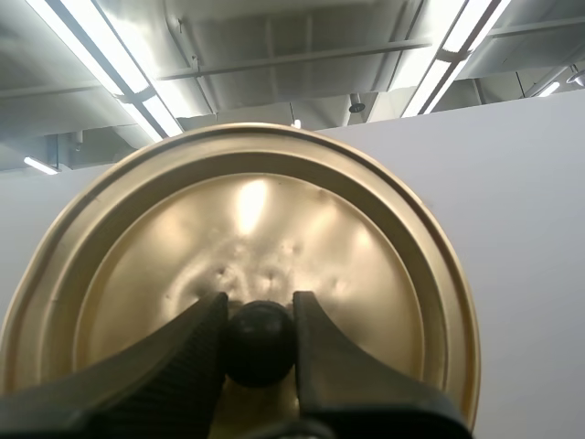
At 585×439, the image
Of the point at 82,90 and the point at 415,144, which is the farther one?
the point at 82,90

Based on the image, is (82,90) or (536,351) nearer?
(536,351)

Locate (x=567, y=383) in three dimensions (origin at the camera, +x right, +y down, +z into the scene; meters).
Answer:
(0.293, 0.180, 0.385)

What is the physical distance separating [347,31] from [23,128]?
4.704ft

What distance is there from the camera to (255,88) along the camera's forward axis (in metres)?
1.346

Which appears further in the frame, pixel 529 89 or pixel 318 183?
pixel 529 89

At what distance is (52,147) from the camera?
6.497 ft

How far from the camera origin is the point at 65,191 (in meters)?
0.424

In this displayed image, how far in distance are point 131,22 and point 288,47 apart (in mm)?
469

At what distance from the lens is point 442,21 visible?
3.768ft

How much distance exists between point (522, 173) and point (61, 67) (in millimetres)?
1410

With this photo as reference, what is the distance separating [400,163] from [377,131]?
0.054m

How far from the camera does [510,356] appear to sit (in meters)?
0.393

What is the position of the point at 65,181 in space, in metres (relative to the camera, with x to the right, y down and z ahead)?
(-0.285, -0.045, 0.429)

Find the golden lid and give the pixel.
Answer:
[246,220]

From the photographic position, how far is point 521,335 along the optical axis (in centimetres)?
39.6

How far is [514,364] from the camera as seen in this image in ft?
1.285

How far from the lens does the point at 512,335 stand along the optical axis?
0.396 metres
